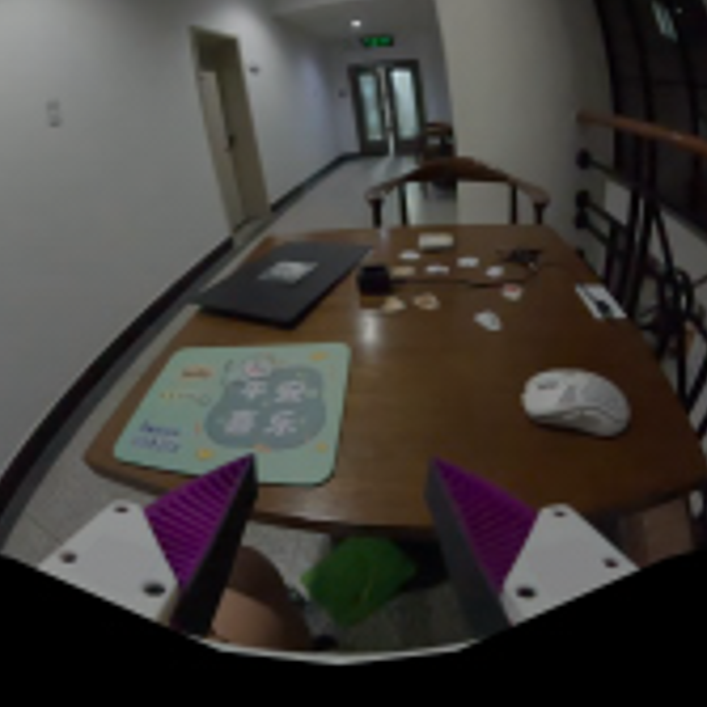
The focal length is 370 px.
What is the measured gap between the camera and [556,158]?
4.154 ft

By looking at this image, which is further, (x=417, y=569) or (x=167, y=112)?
(x=167, y=112)

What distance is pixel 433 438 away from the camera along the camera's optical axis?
34.3cm

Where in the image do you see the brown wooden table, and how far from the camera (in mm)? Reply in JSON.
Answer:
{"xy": [417, 357], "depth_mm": 445}

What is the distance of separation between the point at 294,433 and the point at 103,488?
4.505 ft

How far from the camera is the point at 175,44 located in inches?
67.17

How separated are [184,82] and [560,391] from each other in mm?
2978

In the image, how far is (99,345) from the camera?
174.5 cm

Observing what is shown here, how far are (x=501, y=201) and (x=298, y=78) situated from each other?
13.508ft

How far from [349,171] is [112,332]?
193.81 inches

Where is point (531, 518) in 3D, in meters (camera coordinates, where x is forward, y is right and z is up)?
(0.095, 0.054, -0.051)

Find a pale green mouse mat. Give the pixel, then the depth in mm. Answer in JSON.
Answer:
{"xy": [239, 404], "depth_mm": 409}

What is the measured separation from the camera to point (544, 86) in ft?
3.541

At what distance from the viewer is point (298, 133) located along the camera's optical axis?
4.332m

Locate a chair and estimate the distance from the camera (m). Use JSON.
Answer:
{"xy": [459, 171], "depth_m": 1.327}

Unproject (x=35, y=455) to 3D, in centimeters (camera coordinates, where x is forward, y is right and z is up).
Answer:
(127.2, -158.2, -55.4)

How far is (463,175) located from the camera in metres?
1.334

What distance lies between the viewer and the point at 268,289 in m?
0.617

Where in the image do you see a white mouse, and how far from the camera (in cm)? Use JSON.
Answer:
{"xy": [577, 400], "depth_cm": 30.5}

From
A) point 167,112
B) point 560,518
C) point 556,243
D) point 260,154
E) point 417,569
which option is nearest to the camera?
point 560,518

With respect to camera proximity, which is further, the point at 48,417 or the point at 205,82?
the point at 205,82

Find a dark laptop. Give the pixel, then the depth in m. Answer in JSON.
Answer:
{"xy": [281, 285], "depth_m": 0.624}
